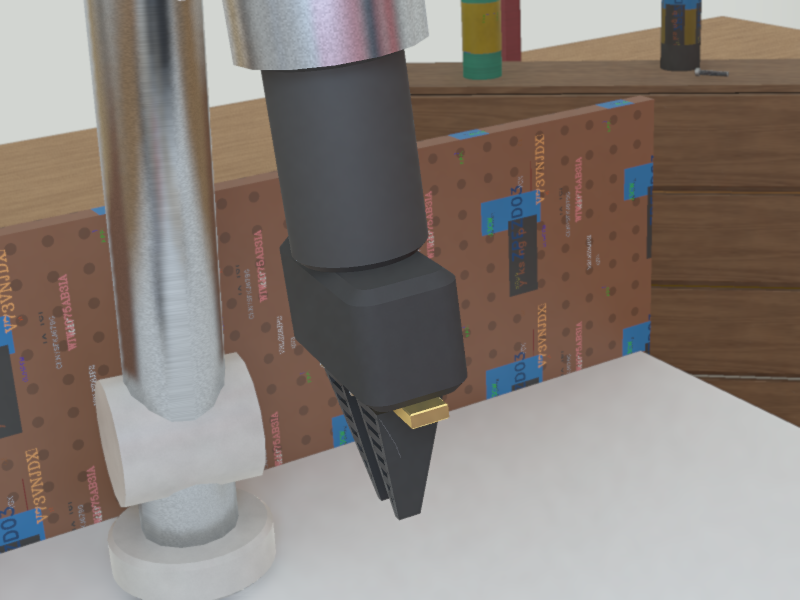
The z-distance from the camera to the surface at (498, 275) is 4 feet.
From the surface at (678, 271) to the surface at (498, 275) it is 3 feet.
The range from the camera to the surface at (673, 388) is 4 feet.
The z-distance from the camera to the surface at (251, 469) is 3 feet.
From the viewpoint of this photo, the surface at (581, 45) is 20 feet away.
